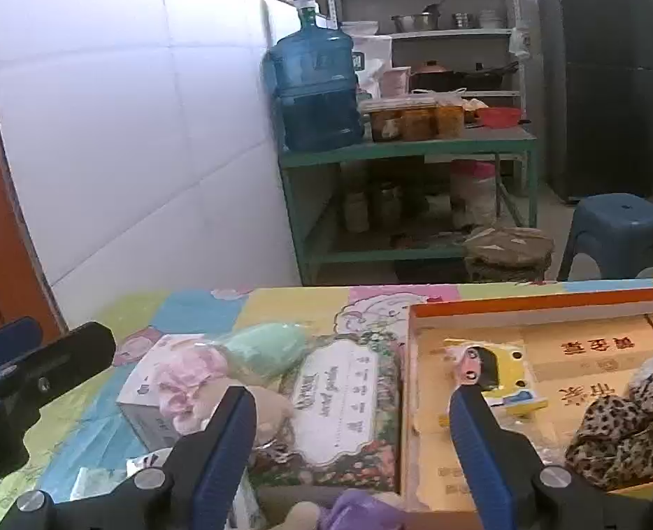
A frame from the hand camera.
Which object has the greater depth, the point at (144, 48) or the point at (428, 66)?
A. the point at (144, 48) B. the point at (428, 66)

B.

Can you tell how far the point at (114, 176) is from the camera?
A. 131.8 cm B. 62.6 cm

B.

Depth reading at the point at (273, 242)?
A. 130.4 cm B. 91.3 cm

A.

Work out how far the point at (216, 74) is from the camera's viewpoint.
A. 58.9 cm B. 95.1 cm

B.

